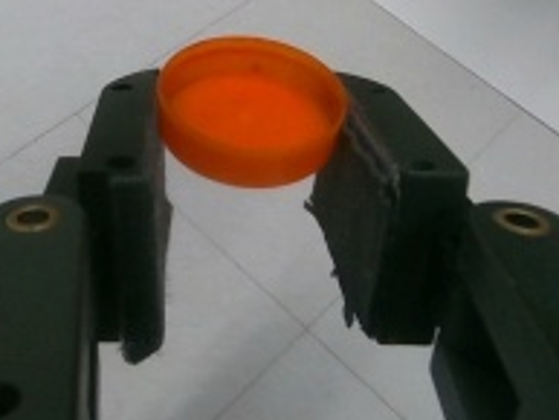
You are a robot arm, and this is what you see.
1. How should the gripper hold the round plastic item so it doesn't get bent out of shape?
Grip its sides gently.
2. Distance of the point at (4, 105) relative to the orange cap near (253, 108)? Use a full sentence.
The orange cap near (253, 108) and the point at (4, 105) sit about 4.2in from each other.
3. What depth would a depth sensor at the camera report for the point at (380, 285)? Use a full sentence.
The point at (380, 285) appears at a camera distance of 3.6in.
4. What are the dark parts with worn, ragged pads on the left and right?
They are the fingers of the gripper.
5. Judge whether the point at (18, 39) lies more than 4in away from the camera. Answer yes or no.
yes
6. Tell me the distance from the camera to the orange cap near (253, 108). Use a full sentence.
Judging by eye, the orange cap near (253, 108) is 4.4in from the camera.
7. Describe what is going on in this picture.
A dark two-fingered gripper is holding a shallow, round orange piece of plastic between its fingertips. Below it is a pale tiled floor with thin lines between the tiles. Nothing else is being held.
